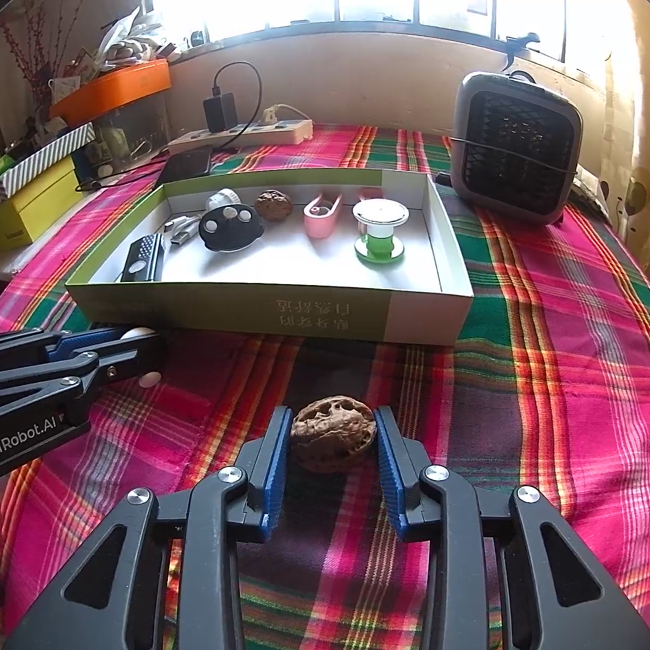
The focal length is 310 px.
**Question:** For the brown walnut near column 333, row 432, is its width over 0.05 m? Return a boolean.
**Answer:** false

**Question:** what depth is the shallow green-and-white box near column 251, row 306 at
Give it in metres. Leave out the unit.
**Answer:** 0.144

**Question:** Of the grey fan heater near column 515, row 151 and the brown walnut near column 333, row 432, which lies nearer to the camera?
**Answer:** brown walnut

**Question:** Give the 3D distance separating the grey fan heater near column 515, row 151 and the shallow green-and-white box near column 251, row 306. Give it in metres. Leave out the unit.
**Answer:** 0.243

